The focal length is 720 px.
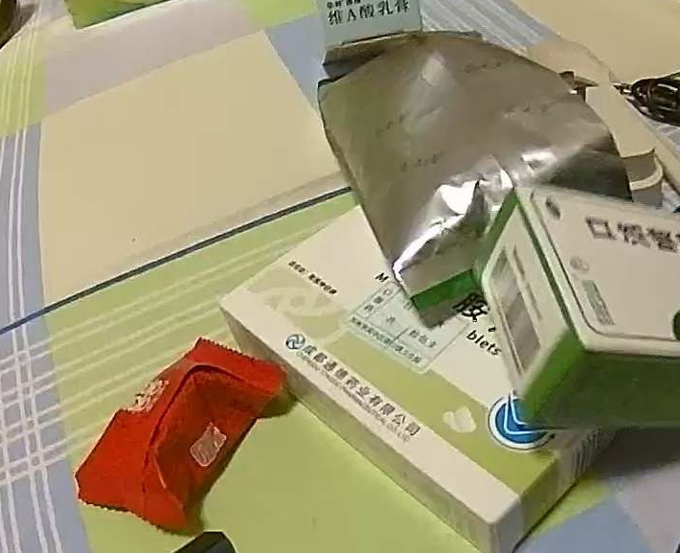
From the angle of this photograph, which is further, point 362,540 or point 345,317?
point 345,317

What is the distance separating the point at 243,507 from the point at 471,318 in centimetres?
8.8

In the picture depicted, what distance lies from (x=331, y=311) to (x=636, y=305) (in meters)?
0.096

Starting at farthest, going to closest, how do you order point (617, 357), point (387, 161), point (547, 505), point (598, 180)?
point (387, 161) > point (598, 180) > point (547, 505) > point (617, 357)

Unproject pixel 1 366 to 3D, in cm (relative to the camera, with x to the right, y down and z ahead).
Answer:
(-13.8, 3.2, 26.5)

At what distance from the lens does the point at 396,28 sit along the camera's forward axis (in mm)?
262

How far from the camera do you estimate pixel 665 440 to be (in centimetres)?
19.3

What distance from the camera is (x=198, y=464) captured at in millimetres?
206

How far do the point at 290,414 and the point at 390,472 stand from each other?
4.3 cm

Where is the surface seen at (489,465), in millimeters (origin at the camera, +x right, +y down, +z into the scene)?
(37, 47, 172)

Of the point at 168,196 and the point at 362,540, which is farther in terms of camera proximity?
the point at 168,196

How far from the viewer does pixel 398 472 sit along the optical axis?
19.2 centimetres

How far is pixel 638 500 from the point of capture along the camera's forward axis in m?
0.181

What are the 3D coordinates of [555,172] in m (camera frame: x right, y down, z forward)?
(0.065, -0.033, 0.211)

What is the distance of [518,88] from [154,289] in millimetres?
157

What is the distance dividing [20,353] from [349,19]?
0.594ft

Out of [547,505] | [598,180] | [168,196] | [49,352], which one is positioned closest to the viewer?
[547,505]

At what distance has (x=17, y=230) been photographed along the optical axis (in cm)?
32.6

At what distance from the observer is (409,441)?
18.2 cm

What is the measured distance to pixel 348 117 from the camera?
27.8cm

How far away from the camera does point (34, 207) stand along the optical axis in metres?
0.337

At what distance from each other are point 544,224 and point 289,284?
0.094 m

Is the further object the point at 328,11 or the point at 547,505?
the point at 328,11
